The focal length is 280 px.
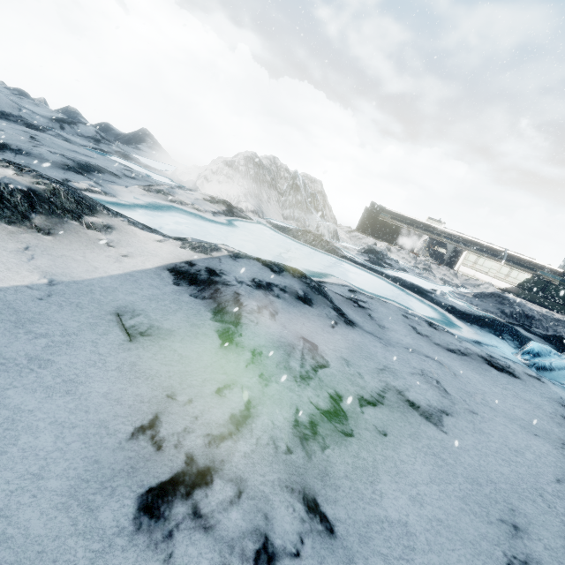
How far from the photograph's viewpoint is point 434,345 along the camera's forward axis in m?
8.70

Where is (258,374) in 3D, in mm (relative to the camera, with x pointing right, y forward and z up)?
(-353, 4113, -1343)

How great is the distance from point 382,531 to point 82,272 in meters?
5.78

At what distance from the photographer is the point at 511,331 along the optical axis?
45.0ft

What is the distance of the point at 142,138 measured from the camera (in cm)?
4838

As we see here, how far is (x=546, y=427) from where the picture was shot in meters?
6.34

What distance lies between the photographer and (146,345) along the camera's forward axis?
407 cm

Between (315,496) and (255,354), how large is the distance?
83.6 inches

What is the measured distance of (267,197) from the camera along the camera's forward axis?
2892cm

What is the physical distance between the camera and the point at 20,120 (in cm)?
2419

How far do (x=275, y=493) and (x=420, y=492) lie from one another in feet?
6.61

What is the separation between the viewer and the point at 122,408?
308 cm

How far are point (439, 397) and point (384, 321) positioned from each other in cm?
385

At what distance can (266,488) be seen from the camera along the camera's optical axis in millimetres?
2668

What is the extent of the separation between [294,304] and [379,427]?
3.38m

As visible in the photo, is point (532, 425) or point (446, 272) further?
point (446, 272)

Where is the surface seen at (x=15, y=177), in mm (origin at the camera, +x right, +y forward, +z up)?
(-5949, 6293, 2330)

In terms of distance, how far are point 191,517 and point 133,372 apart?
6.26ft

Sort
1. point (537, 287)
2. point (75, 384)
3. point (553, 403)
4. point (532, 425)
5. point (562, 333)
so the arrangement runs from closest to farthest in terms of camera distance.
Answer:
point (75, 384)
point (532, 425)
point (553, 403)
point (562, 333)
point (537, 287)

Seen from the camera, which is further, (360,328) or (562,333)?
(562,333)

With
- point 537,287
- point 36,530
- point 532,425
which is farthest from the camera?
point 537,287

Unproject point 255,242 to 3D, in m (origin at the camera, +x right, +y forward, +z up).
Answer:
(-1.49, 15.62, 2.22)
